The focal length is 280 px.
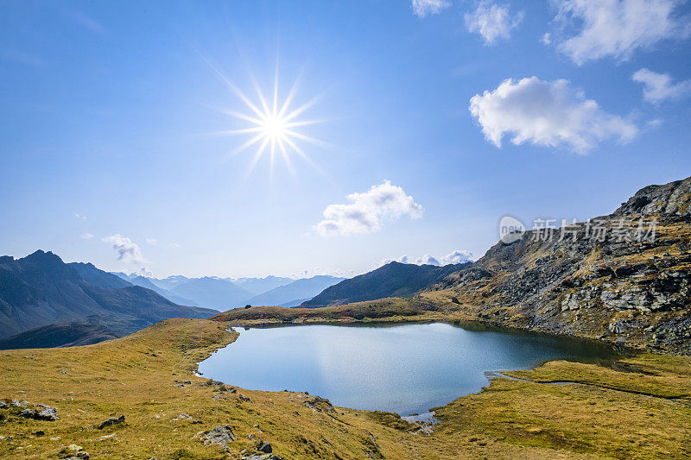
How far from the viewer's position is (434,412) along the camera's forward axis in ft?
178

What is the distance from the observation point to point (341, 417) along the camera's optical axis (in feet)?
157

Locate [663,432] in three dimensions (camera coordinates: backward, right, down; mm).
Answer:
(-40062, 45469, 28997)

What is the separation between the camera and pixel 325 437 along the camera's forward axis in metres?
34.7

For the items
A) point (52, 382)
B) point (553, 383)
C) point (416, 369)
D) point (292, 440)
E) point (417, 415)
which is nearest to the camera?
point (292, 440)

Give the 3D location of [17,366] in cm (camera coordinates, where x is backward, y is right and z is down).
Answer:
(-4725, -5523, 2299)

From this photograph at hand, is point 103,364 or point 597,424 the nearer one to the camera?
point 597,424

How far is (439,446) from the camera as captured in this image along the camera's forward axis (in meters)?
41.2

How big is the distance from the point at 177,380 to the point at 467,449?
55574 mm

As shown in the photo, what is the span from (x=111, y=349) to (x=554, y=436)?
10315 centimetres

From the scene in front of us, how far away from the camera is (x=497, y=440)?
139 ft

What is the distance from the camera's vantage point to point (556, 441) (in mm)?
40344

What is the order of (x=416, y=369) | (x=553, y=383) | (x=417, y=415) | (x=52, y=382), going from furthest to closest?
(x=416, y=369) → (x=553, y=383) → (x=417, y=415) → (x=52, y=382)

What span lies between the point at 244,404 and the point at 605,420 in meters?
56.3

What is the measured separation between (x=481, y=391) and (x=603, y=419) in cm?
2281

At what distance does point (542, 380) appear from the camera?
69250 mm

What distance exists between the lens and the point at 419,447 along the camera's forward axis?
41.2 metres

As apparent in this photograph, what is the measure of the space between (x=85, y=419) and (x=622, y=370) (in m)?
108

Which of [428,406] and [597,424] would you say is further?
[428,406]

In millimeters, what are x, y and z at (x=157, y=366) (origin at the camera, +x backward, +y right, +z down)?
(-76000, -50911, 36984)

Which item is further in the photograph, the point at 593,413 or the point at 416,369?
the point at 416,369

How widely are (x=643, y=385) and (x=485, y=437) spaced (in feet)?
151

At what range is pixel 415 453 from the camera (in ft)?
128
